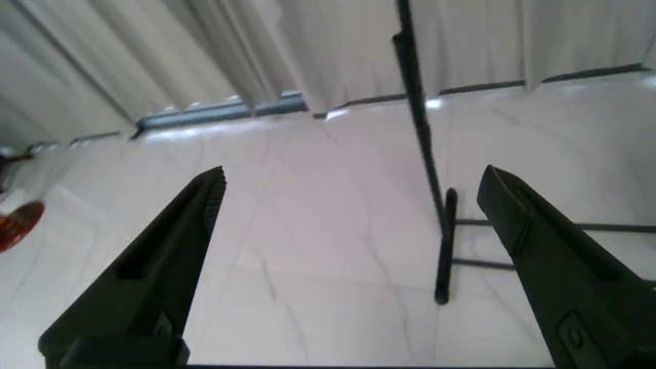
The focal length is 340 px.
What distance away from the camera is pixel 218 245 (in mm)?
1429

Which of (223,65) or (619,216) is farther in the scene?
(223,65)

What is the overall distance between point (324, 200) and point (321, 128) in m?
0.444

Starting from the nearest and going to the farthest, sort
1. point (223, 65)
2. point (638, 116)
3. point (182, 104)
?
point (638, 116) < point (223, 65) < point (182, 104)

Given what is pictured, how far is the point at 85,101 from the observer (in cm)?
216.9

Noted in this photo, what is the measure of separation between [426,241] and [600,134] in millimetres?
706

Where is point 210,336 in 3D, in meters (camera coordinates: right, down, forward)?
(-0.412, 0.537, 1.183)

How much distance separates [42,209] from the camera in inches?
84.61

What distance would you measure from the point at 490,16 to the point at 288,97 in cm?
99.2

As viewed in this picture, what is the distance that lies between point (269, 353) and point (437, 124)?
3.605 ft

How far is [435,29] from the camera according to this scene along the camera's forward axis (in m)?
1.319

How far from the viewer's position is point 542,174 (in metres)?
1.129

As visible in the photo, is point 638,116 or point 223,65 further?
point 223,65

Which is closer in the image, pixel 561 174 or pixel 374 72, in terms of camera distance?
pixel 561 174

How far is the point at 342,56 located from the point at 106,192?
64.14 inches

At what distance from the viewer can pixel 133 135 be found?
2.281 m

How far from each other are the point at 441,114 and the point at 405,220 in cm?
54.9

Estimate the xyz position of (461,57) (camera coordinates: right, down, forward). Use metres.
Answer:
(0.566, -0.538, 1.383)

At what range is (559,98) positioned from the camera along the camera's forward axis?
128.1cm

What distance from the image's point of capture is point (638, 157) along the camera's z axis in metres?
1.046

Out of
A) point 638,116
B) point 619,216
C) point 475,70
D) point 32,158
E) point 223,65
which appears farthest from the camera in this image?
point 32,158

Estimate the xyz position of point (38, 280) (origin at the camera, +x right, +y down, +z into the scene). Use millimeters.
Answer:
(-1499, 489, 1718)

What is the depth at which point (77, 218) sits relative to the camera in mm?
1950
